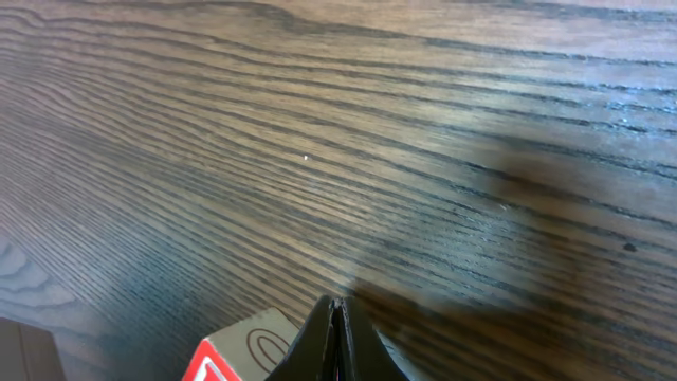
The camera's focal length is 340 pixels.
farther from camera (the surface at 110,16 vs the surface at 321,246): surface at 110,16
farther from camera (the surface at 152,309 vs the surface at 446,184): surface at 152,309
farther from camera (the surface at 618,167 vs the surface at 120,124): surface at 120,124
